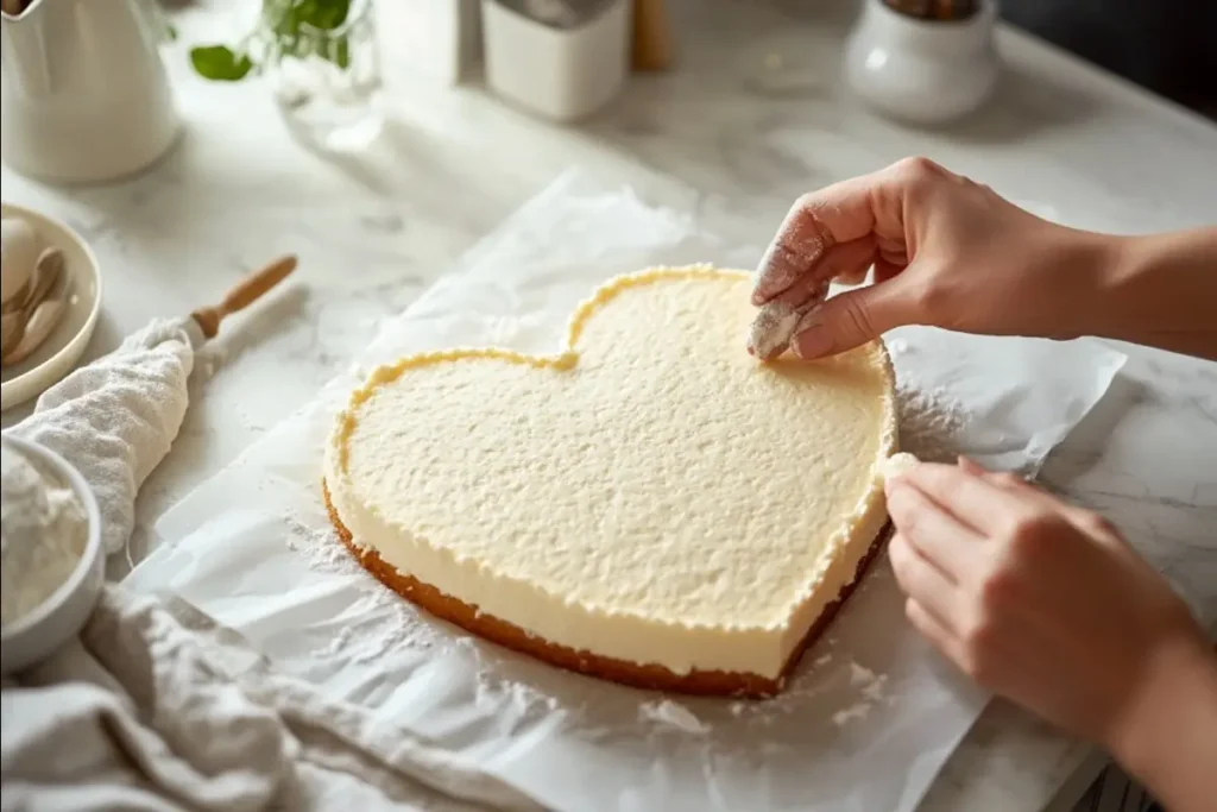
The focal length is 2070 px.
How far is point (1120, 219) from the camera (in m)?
1.265
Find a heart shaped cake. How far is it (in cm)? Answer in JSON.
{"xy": [626, 486], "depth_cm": 100.5}
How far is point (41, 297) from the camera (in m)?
1.135
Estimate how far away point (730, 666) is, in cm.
95.7
